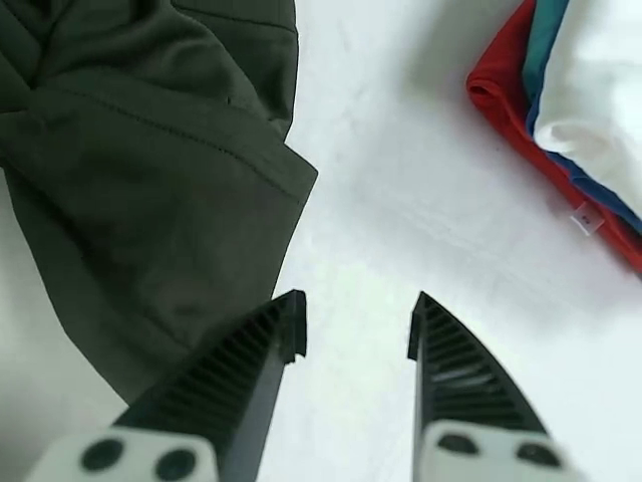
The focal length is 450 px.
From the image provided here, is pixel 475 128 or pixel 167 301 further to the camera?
pixel 475 128

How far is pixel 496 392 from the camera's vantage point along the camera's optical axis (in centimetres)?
9.1

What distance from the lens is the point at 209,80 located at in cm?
19.6

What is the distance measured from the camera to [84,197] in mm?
181

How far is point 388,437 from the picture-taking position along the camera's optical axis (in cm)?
22.0

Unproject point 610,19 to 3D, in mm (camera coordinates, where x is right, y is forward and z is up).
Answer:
(105, 169, 83)

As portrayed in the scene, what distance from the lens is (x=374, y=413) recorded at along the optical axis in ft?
0.719

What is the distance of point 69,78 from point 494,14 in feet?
0.717

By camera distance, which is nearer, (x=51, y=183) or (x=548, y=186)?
(x=51, y=183)

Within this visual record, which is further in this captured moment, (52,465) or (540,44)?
(540,44)

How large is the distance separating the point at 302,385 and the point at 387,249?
77 millimetres

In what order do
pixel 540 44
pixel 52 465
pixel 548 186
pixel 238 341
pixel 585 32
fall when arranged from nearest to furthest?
pixel 52 465 → pixel 238 341 → pixel 585 32 → pixel 540 44 → pixel 548 186

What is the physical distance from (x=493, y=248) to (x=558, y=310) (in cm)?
5.1

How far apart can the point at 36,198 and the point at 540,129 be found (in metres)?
0.196

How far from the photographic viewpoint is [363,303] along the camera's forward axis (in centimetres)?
22.3

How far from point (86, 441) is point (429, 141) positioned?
207 millimetres

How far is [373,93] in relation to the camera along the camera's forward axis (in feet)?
0.765

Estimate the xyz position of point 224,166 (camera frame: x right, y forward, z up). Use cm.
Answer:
(-4.5, 18.9, 3.1)

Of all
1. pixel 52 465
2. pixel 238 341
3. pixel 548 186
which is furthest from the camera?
pixel 548 186

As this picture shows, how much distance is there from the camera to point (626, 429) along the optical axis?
0.253 metres

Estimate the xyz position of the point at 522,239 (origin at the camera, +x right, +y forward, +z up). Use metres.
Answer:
(0.104, 0.247, 0.001)

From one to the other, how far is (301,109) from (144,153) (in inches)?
3.10

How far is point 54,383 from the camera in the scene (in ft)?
0.616
